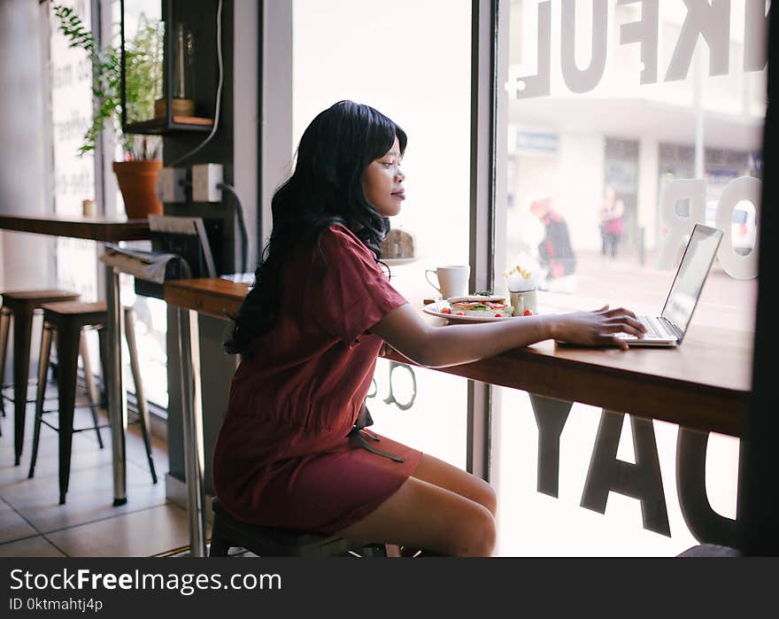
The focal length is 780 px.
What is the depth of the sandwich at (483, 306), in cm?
159.4
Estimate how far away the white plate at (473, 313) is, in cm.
153.3
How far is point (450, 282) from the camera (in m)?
1.79
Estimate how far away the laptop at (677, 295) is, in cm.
138.5
